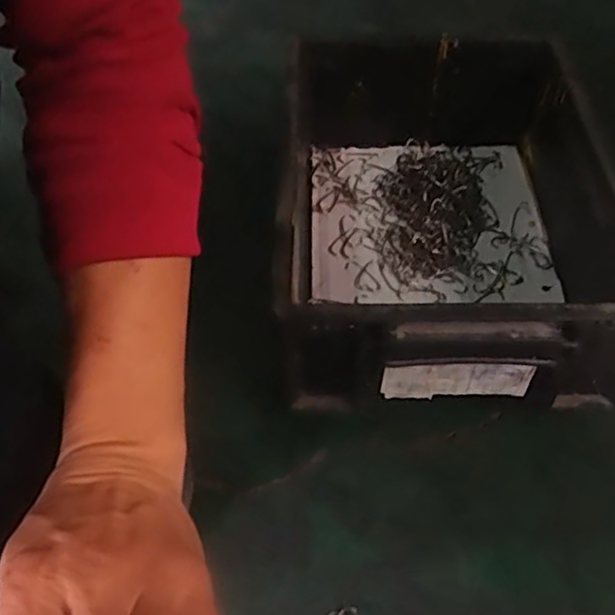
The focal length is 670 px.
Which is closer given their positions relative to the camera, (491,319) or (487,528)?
(491,319)

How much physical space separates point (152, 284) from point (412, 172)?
1.324 ft

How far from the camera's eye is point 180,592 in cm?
22.3

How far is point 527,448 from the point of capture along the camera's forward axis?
18.60 inches

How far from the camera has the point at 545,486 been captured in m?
0.459

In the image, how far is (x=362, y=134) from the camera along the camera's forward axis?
716 mm

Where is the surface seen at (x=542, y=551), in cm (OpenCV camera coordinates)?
(15.6, 16.2, 43.2)

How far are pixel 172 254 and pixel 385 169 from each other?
398mm

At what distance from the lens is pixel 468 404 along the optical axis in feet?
1.588

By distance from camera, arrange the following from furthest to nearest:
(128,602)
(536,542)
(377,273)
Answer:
(377,273), (536,542), (128,602)

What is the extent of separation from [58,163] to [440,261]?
367mm

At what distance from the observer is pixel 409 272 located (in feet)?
1.884

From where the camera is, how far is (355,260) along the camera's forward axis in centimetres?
57.8

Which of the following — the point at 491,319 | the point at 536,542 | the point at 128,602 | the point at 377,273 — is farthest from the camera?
the point at 377,273

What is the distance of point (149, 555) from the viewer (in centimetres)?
22.8

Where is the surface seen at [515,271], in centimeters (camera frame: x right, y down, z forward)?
(18.1, -3.1, 57.2)

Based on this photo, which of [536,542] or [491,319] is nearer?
[491,319]

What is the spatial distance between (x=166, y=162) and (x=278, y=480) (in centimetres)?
25.3

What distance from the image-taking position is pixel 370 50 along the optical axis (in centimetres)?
59.9

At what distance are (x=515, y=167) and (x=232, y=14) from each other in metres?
0.411

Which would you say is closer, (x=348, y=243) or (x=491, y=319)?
(x=491, y=319)

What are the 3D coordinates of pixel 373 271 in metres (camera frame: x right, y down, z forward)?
(0.057, -0.031, 0.570)

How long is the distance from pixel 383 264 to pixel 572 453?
8.55 inches
